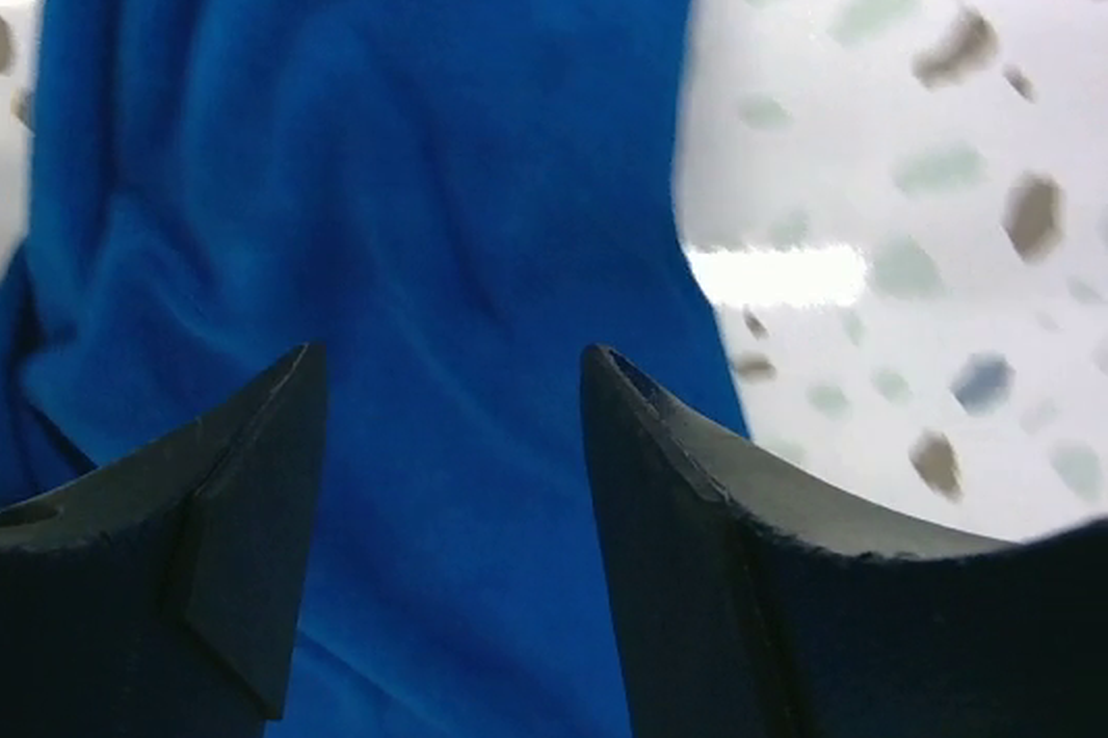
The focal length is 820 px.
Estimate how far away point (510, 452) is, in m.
0.227
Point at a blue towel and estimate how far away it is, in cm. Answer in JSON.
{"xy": [356, 109], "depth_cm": 20.0}
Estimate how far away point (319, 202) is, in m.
0.202
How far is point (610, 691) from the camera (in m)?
0.239
